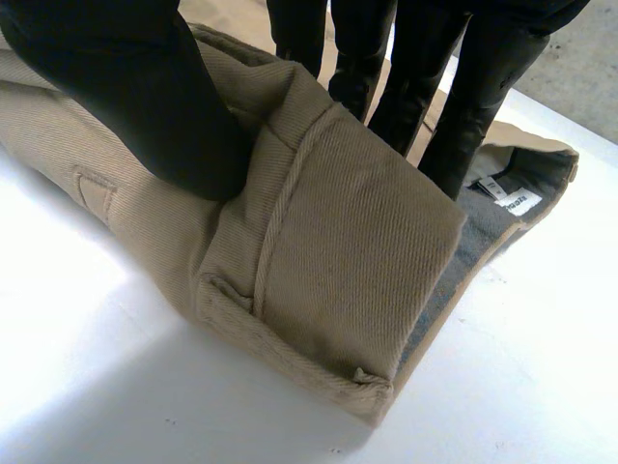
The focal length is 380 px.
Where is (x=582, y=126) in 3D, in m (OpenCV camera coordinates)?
(0.438, -0.162, 0.595)

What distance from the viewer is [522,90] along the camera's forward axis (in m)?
0.625

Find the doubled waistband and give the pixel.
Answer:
(348, 280)

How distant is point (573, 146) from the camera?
0.519 metres

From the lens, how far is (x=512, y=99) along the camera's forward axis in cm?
59.3

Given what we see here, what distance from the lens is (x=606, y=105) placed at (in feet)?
1.874

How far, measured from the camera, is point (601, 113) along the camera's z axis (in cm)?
57.9

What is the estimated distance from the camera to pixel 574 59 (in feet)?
1.884

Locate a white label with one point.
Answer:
(512, 198)

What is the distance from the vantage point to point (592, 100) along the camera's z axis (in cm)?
57.9

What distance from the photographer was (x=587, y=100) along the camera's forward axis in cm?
58.2
